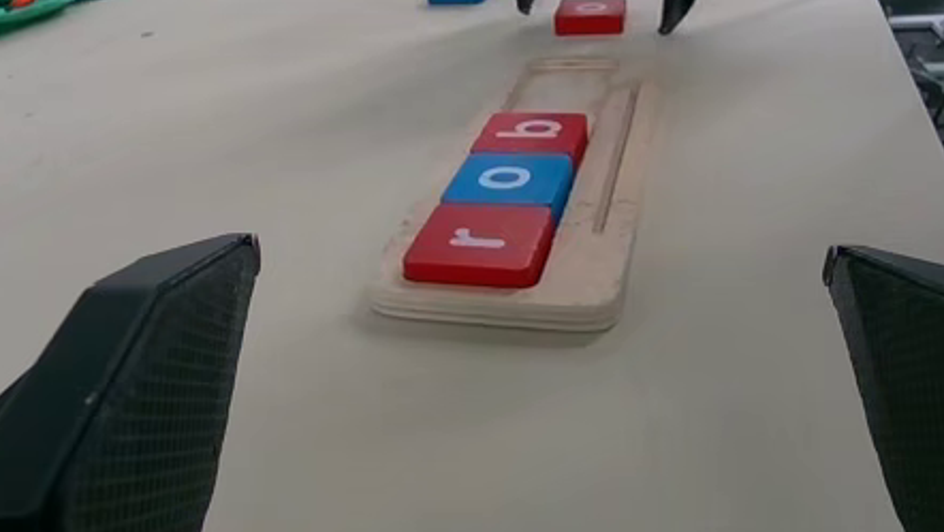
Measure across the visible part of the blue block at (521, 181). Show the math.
Actual size: about 3.2 cm
Edges: (460, 171), (570, 189)
Size in pixels = sqrt((570 - 460)^2 + (189 - 171)^2) = 111 px
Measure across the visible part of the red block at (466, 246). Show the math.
Actual size: about 3.3 cm
Edges: (413, 246), (549, 246)
Size in pixels = 549 - 413 = 136 px
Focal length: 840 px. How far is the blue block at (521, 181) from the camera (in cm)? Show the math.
Distance from the camera = focal length * actual size / size in pixels = 840 * 3.2 / 111 = 24.2 cm
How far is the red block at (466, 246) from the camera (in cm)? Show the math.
Distance from the camera = focal length * actual size / size in pixels = 840 * 3.3 / 136 = 20.4 cm
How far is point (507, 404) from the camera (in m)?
0.172
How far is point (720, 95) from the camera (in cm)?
29.8
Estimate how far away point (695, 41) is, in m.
0.346
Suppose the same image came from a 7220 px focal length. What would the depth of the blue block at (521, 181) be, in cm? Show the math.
Distance from the camera = focal length * actual size / size in pixels = 7220 * 3.2 / 111 = 208.1 cm
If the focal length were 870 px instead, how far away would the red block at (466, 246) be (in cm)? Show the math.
Distance from the camera = focal length * actual size / size in pixels = 870 * 3.3 / 136 = 21.1 cm
